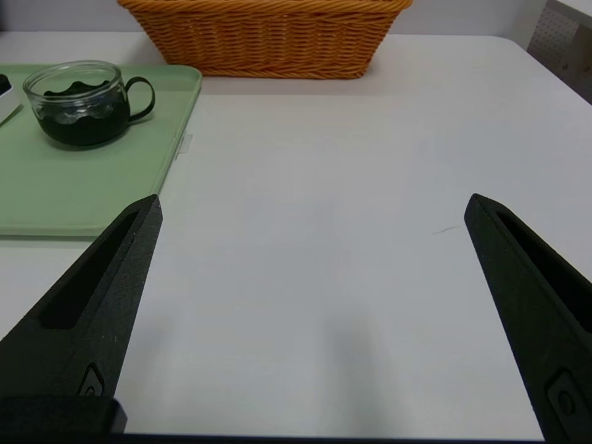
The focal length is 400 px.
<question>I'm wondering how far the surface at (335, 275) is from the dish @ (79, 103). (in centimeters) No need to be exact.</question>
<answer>About 24 cm apart.</answer>
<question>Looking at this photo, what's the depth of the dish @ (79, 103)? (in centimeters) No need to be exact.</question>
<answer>Its depth is about 31 cm.</answer>
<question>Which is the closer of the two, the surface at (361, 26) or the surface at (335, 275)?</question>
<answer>The surface at (335, 275) is nearer the lens.</answer>
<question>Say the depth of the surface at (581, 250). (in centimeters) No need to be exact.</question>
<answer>I'd estimate 27 cm.</answer>
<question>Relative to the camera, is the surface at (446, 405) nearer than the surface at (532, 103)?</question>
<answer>yes</answer>
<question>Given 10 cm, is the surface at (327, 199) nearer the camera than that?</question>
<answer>no</answer>
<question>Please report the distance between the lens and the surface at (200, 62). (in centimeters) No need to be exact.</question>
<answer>44 cm.</answer>
